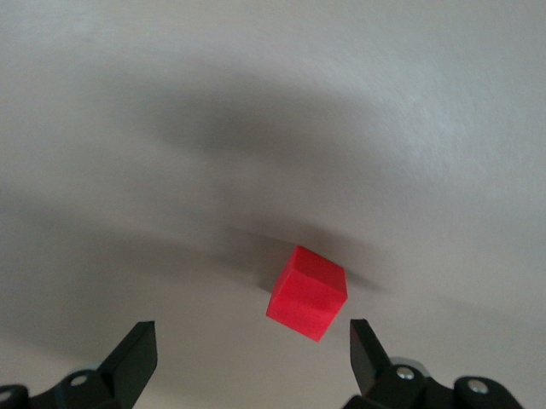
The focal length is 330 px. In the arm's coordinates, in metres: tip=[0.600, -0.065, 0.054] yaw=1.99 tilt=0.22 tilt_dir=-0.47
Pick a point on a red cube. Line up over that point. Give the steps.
Red cube: at (310, 291)
Where the gripper would land: (271, 275)
Error right in the image ≈ 0.026 m
Error up in the image ≈ 0.007 m (measured in the arm's xy plane; from this camera angle, the point appears below the landing spot)
Image right, in the arm's axes = (cos(yaw), sin(yaw)) = (cos(1.99), sin(1.99)) = (-0.407, 0.913)
Image up, in the arm's axes = (-sin(yaw), cos(yaw)) = (-0.913, -0.407)
Move = error right · image right + error up · image up = 0.026 · (-0.407, 0.913) + 0.007 · (-0.913, -0.407) = (-0.017, 0.021) m
Goal = tip + move = (0.600, -0.065) + (-0.017, 0.021) = (0.583, -0.044) m
Distance to move = √((-0.017)² + 0.021²) = 0.027 m
Lined up before moving (within 0.02 m)? 0.027 ≥ 0.02, so no
